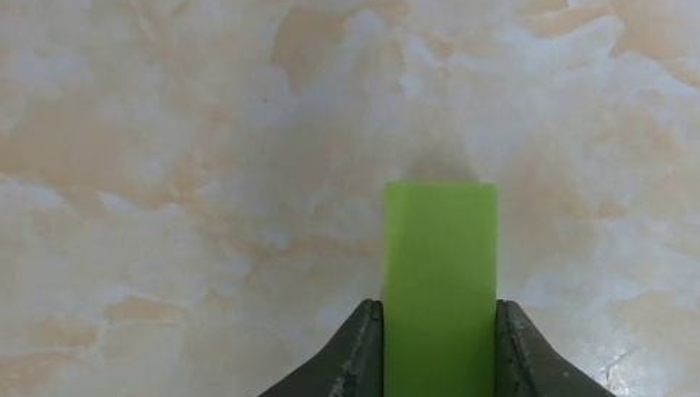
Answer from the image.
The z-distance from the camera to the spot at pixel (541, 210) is 15.6 centimeters.
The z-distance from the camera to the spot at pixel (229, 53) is 16.1 centimeters.
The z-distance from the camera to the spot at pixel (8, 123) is 16.3 centimeters.
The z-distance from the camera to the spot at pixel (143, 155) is 16.1 centimeters.
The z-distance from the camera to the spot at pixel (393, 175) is 15.8 centimeters.
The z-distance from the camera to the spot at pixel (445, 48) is 15.8 centimeters.
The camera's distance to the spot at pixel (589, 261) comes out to 15.5 centimeters.
